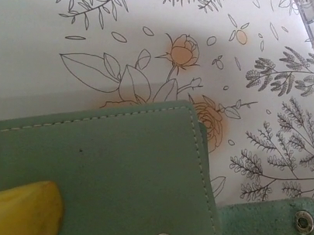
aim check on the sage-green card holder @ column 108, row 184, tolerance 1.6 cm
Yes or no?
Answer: No.
